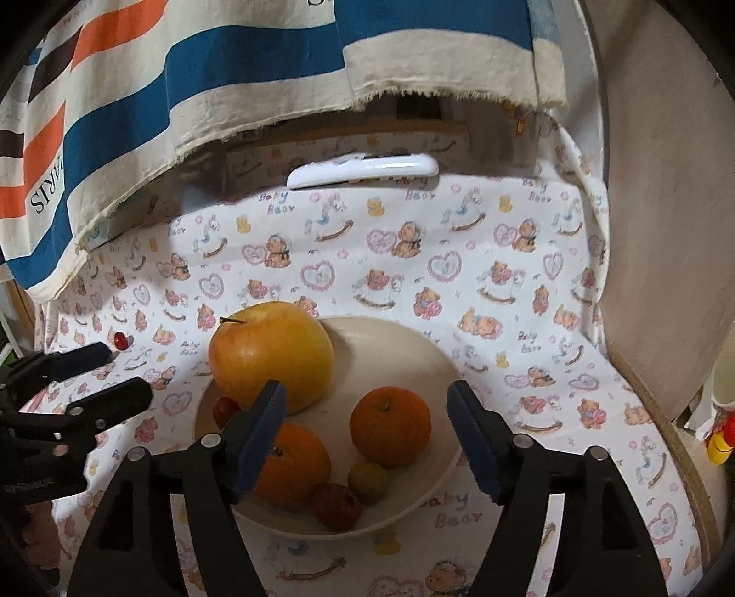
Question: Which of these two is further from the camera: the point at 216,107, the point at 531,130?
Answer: the point at 531,130

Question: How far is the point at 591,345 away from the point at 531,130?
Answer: 24.4 centimeters

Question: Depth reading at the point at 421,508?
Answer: 13.3 centimeters

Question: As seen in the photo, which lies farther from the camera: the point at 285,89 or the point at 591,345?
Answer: the point at 591,345

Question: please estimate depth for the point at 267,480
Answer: 12.1 centimeters

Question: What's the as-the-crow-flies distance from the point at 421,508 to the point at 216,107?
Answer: 31.8 centimeters

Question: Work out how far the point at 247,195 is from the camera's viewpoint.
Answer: 25.7 centimeters

